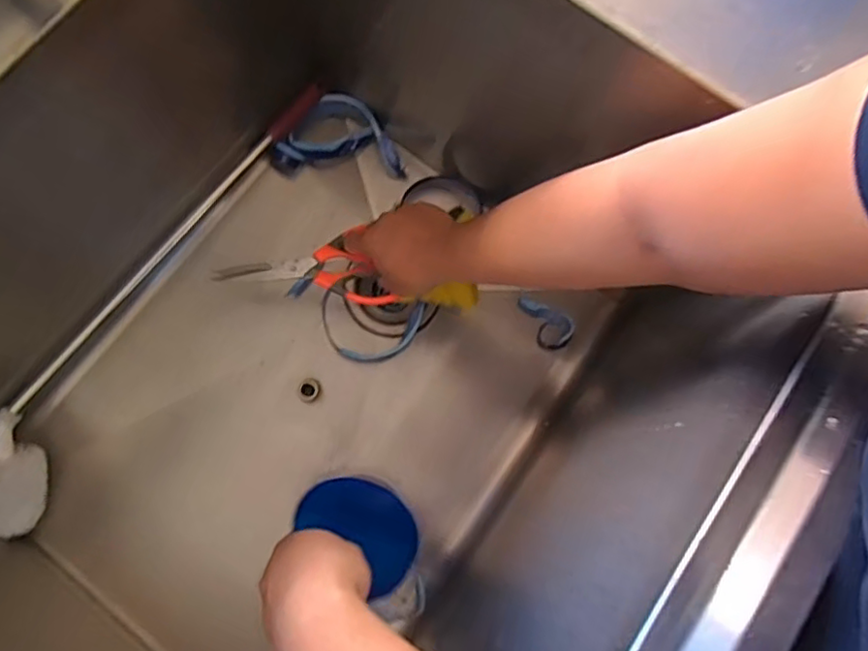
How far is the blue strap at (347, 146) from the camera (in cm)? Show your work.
Opposite edges: (271, 153), (403, 161)
Actual size ≈ 16.1 cm
Size in pixels = sqrt((403 - 271)^2 + (161 - 153)^2) = 132 px
Focal length ≈ 610 px
Distance from the camera = focal length * actual size / size in pixels = 610 * 16.1 / 132 = 74.4 cm
